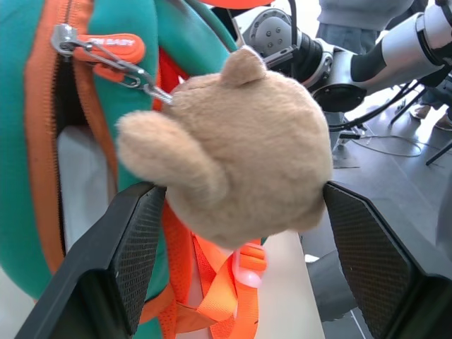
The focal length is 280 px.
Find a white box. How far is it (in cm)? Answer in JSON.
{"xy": [85, 187], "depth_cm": 11.1}
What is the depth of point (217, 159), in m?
0.099
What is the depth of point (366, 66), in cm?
32.6
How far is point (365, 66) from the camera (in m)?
0.327
